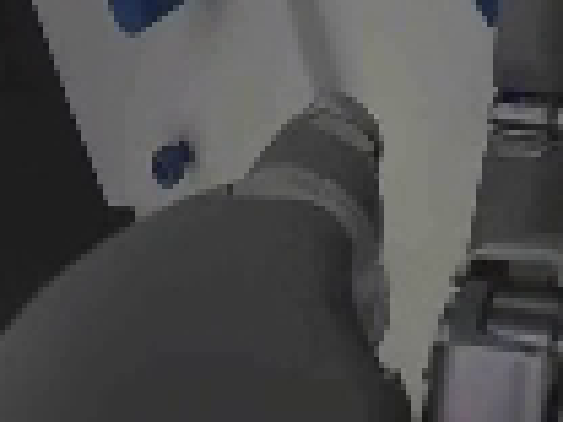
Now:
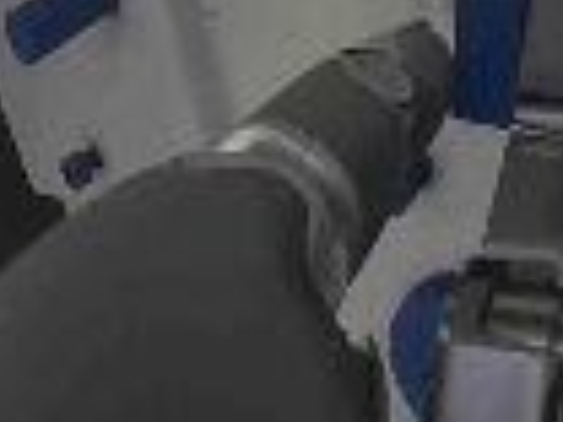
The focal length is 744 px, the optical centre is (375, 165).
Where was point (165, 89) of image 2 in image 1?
[273, 56]
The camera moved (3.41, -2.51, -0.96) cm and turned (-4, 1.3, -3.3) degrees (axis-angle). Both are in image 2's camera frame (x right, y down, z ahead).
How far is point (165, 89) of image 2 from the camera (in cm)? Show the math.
Same point in image 1: (273, 56)
Lens distortion: too large to triangulate
Depth: about 23.9 cm
